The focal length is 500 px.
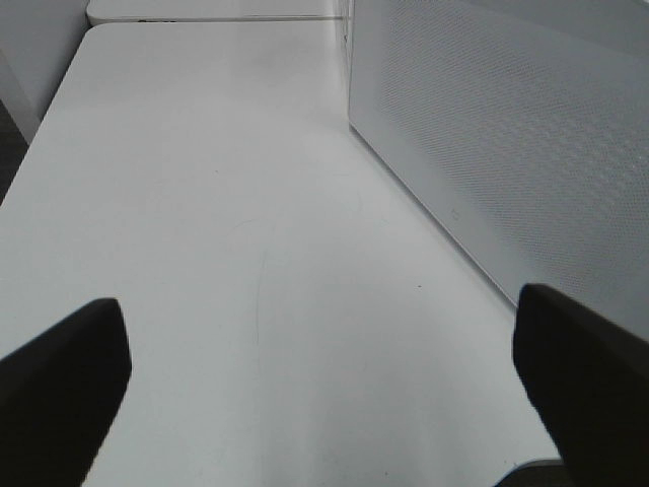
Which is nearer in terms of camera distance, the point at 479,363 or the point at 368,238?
the point at 479,363

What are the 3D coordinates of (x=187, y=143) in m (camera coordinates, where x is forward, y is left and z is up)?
(0.543, 0.147, 0.084)

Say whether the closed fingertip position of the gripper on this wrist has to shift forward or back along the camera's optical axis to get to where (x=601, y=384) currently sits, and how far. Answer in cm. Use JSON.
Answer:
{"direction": "back", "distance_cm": 2.9}

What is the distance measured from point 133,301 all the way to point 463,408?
27.0cm

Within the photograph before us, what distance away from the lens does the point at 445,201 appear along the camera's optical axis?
0.44 metres

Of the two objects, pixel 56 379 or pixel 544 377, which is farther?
pixel 544 377

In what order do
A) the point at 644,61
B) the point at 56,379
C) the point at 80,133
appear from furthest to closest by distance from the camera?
the point at 80,133, the point at 644,61, the point at 56,379

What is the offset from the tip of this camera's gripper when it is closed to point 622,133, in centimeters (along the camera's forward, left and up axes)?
(14.1, -15.5, 7.7)

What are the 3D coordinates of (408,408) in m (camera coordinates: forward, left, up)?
(0.356, -0.060, -0.132)

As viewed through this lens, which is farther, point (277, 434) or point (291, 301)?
point (291, 301)

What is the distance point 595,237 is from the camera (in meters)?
0.30

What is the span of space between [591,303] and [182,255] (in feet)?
1.05

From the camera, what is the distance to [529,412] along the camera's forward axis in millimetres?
354

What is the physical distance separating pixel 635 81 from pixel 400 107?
21.9cm

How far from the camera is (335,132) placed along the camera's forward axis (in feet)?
1.82

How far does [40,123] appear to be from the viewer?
59.4 centimetres

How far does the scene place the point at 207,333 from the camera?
39.5 centimetres

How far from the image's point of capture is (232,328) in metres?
0.40

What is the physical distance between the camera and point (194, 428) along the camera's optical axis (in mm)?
348

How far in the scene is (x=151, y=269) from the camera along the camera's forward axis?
43.5cm

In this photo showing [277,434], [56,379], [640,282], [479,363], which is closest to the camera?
[56,379]

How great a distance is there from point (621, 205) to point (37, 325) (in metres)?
0.42

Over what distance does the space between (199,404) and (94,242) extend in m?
0.19

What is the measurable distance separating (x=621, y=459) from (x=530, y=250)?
0.29 metres

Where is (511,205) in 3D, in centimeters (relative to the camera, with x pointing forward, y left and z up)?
(36.0, -13.5, 1.1)

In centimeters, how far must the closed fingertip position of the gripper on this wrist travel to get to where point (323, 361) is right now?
26.9

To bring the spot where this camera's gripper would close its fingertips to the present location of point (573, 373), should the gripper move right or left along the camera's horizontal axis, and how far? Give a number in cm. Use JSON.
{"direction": "right", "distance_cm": 5.0}
